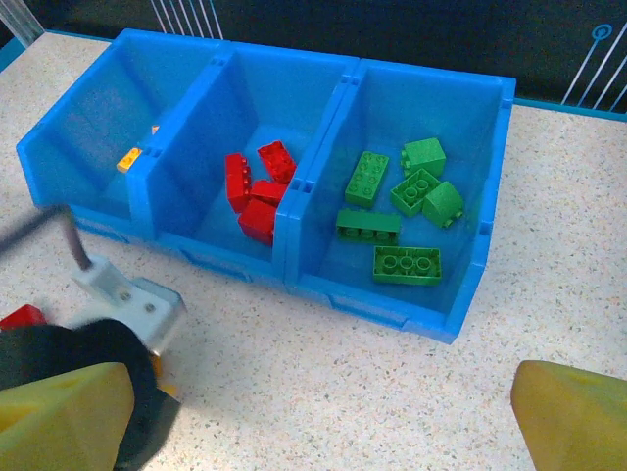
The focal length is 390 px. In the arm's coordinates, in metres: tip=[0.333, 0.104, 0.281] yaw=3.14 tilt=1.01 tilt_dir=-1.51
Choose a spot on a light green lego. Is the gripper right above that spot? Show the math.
Light green lego: pixel (425, 154)
Going straight down, the gripper lands at: (350, 447)
Gap right in the image ≈ 0.098 m
Gap up in the image ≈ 0.279 m
Image right, in the arm's axes = (cos(yaw), sin(yaw)) = (cos(3.14), sin(3.14)) = (-1.000, 0.002)
Image up, in the arm's axes = (-sin(yaw), cos(yaw)) = (-0.002, -1.000)
Move = gap right * image right + gap up * image up = 0.098 * (-1.000, 0.002) + 0.279 * (-0.002, -1.000) = (-0.099, -0.279) m
Goal = tip + move = (0.333, 0.104) + (-0.099, -0.279) = (0.234, -0.175) m
Length of the move = sqrt((-0.099)^2 + (-0.279)^2) = 0.296 m
Lined up (within 0.02 m)? 0.296 >= 0.02, so no
